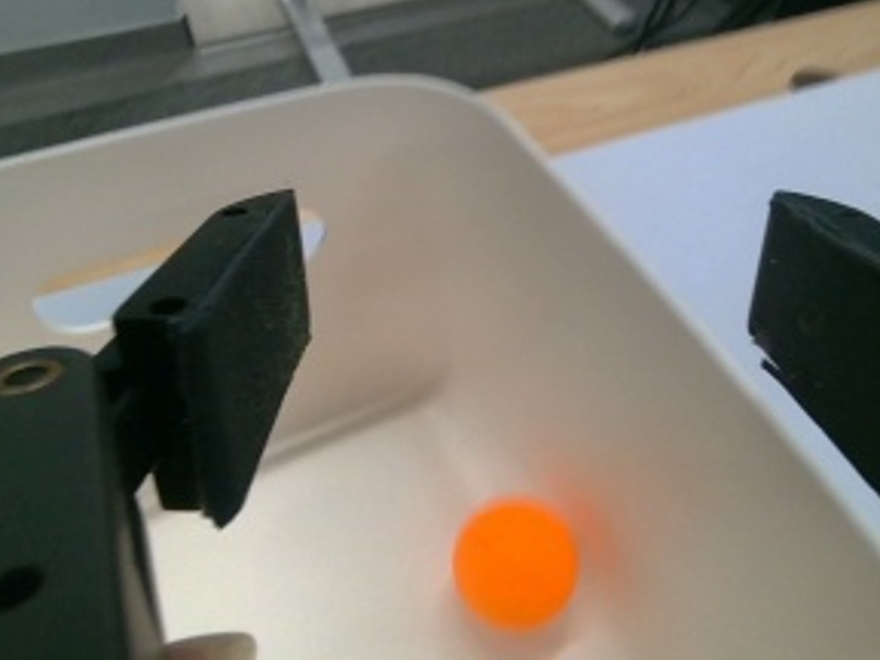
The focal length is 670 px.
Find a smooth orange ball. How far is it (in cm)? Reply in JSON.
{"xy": [517, 551], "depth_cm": 22.8}
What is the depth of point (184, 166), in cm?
17.1
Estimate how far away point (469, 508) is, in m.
0.26
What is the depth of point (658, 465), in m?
0.17
